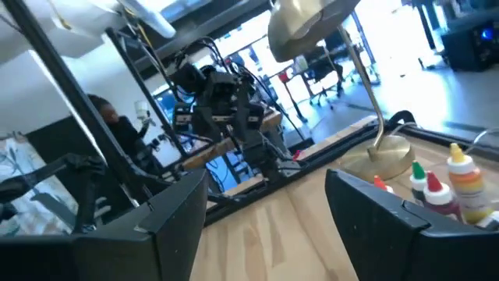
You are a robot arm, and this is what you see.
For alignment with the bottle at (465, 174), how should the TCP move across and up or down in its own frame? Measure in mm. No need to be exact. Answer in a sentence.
In the gripper frame, pointing the fingers straight at the bottle at (465, 174) calls for a shift of 277 mm right and 104 mm down.
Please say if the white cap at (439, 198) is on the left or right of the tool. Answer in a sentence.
To center on the white cap at (439, 198), the arm must translate right.
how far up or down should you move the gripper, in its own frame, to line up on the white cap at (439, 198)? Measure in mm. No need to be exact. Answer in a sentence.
In the wrist camera image, the vertical offset of the white cap at (439, 198) from the gripper's pointing line is 120 mm down.
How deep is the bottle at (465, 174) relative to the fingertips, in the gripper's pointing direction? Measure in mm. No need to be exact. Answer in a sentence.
Moving straight along its axis, the tool tip reaches the level of the bottle at (465, 174) after 201 mm.
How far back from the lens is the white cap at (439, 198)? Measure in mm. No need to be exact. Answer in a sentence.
The depth of the white cap at (439, 198) is 308 mm.
